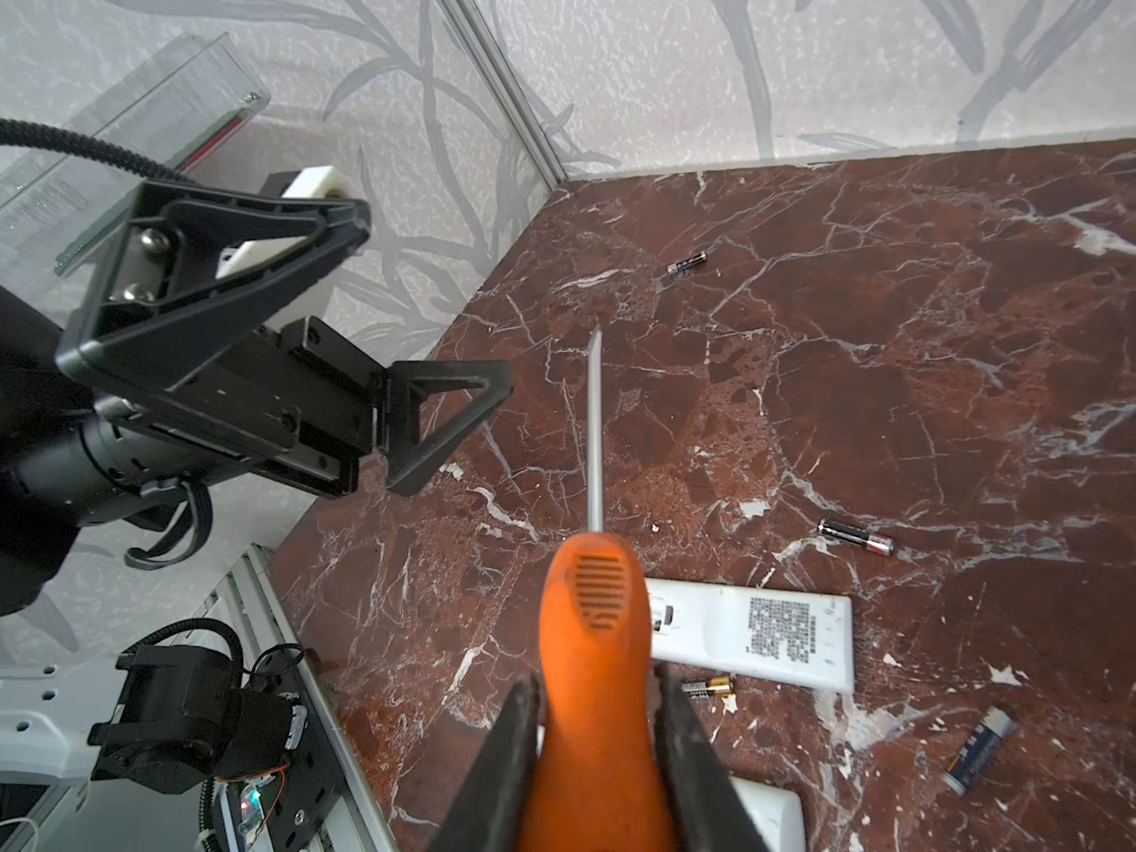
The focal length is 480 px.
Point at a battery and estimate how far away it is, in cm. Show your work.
Location: (970, 761)
Edge pixels: (951, 788), (1005, 712)
Span in the image = sqrt((1005 - 951)^2 + (788 - 712)^2) = 93 px
True span ≈ 4.3 cm
Distance = focal length * true span / span in the image = 480 * 4.3 / 93 = 22.2 cm
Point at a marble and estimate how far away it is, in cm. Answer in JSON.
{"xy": [970, 353], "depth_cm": 33.7}
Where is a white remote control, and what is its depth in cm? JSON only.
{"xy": [772, 634], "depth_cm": 29.1}
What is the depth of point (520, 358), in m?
0.601
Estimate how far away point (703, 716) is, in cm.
30.4
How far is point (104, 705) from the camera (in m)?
0.341
